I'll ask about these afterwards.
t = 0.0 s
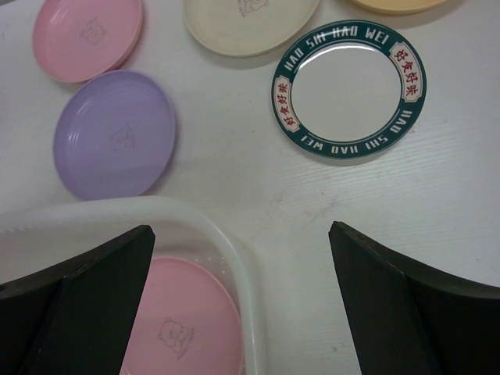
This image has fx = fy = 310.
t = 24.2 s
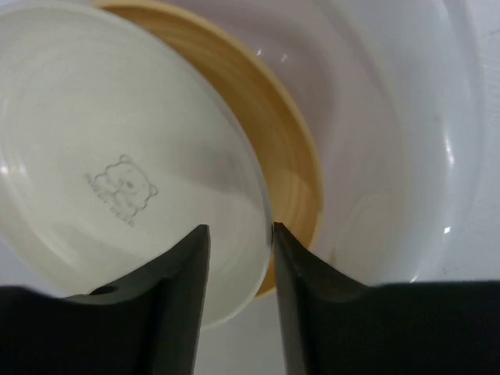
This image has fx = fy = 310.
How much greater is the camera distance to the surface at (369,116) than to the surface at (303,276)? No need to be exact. About 123 mm
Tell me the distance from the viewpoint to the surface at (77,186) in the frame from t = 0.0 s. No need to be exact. About 453 mm
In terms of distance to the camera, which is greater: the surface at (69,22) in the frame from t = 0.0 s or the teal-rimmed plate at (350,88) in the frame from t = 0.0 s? The surface at (69,22) in the frame from t = 0.0 s
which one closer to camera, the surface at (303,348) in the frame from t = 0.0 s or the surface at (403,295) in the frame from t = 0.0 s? The surface at (403,295) in the frame from t = 0.0 s
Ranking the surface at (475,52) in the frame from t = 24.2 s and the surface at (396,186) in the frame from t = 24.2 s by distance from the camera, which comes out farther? The surface at (396,186) in the frame from t = 24.2 s
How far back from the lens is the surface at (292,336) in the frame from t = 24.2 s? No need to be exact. About 77 mm
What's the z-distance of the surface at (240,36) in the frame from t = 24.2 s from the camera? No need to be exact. About 198 mm
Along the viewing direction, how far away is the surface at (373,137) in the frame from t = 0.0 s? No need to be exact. About 364 mm
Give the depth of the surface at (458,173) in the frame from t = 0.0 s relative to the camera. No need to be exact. About 344 mm
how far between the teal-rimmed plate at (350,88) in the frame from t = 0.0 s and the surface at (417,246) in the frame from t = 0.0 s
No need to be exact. About 204 mm
